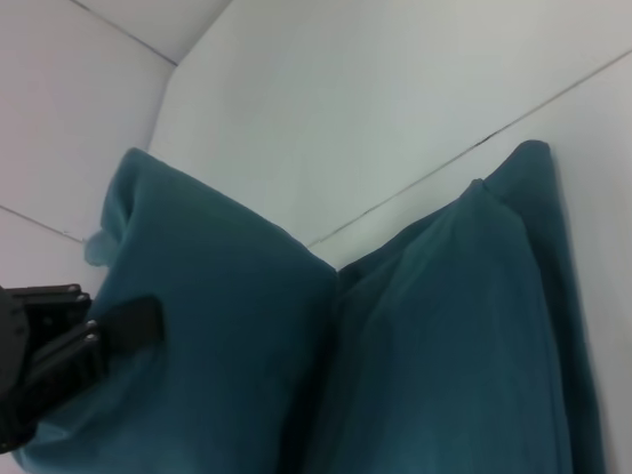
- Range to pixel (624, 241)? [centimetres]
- ~31.5 cm
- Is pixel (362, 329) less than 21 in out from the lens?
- yes
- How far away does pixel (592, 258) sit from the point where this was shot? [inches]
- ~12.8 in
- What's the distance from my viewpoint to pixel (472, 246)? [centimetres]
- ~37.3 cm
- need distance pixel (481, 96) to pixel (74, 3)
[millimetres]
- ~891 mm
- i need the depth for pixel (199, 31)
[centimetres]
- ~117.0 cm
